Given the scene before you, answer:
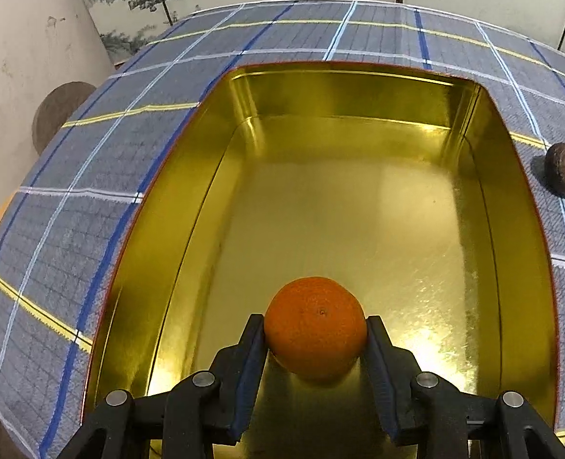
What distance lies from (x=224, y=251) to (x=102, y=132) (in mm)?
234

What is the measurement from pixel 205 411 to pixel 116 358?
0.066 metres

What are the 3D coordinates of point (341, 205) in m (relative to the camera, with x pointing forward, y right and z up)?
(0.169, 0.034, 0.014)

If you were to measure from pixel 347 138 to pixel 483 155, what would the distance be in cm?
9.3

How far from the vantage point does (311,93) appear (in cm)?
19.2

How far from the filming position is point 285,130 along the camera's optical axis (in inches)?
8.18

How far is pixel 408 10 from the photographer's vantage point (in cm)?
35.0

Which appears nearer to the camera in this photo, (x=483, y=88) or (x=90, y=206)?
(x=483, y=88)

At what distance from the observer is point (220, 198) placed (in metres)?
0.184

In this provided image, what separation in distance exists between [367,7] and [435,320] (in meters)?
0.467

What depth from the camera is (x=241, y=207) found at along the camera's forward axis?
0.179m

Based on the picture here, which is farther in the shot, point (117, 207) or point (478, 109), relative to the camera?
point (117, 207)

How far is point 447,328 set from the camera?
0.122m

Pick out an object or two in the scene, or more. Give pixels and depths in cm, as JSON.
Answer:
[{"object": "open gold tin", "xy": [528, 228], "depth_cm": 9.8}]

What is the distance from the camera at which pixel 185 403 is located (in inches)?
2.55

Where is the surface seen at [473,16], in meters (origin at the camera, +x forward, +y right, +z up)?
(0.526, 0.495, 0.597)

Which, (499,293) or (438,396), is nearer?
(438,396)

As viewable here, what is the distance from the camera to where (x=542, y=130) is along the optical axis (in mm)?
180
